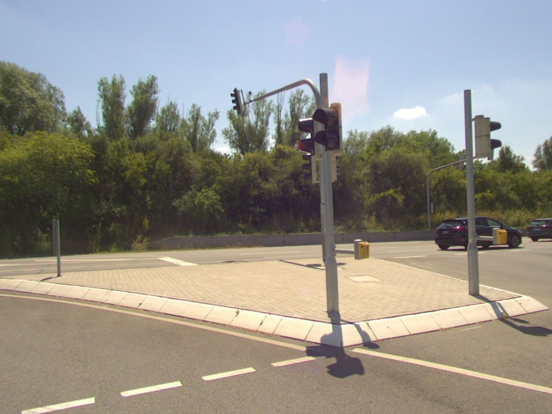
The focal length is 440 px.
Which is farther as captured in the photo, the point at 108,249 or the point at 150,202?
the point at 150,202

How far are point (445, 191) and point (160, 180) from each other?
93.4ft

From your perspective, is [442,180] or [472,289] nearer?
[472,289]

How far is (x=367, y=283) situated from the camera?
27.1 ft

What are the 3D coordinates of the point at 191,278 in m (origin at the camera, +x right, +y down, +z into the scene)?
(-1.79, 1.48, 9.42)

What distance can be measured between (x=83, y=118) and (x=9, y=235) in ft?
58.0

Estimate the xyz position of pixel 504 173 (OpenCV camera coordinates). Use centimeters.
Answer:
(2781, -403, 5205)

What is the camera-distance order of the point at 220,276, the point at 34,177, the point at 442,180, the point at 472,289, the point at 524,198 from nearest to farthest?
the point at 472,289, the point at 220,276, the point at 34,177, the point at 442,180, the point at 524,198

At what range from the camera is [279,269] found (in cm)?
1064

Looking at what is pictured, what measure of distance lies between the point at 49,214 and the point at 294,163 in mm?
17811

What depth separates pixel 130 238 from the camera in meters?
29.1

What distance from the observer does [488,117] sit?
21.2 ft

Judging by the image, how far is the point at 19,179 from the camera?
2543 centimetres

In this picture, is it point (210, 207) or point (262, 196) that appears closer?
point (210, 207)

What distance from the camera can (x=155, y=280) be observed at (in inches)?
361

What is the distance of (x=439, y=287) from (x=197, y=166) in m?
29.2

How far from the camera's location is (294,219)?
3517 centimetres

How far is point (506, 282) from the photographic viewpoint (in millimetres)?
8886

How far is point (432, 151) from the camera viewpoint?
56.9m

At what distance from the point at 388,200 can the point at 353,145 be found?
68.6 feet

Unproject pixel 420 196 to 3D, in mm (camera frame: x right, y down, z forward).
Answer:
(13932, -1006, 41429)

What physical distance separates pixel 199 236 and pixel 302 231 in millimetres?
7834

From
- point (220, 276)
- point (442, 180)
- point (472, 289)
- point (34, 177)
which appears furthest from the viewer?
point (442, 180)
